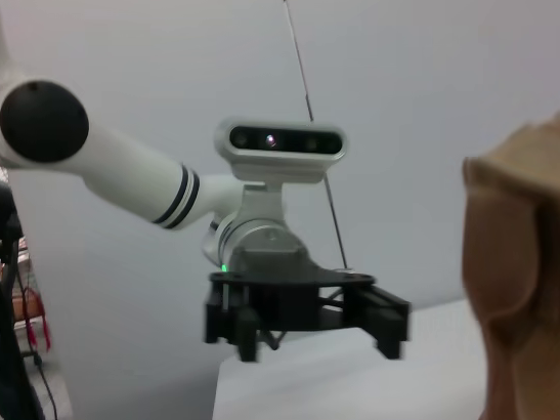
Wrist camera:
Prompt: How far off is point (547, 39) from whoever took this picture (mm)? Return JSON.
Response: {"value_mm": 798}

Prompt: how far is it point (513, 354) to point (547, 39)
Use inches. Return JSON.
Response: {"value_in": 24.2}

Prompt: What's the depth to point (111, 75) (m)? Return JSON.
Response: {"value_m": 0.781}

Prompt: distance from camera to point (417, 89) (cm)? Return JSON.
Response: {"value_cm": 79.7}

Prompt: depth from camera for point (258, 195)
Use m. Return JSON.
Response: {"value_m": 0.496}

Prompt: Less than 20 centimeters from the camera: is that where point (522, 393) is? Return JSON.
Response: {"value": false}

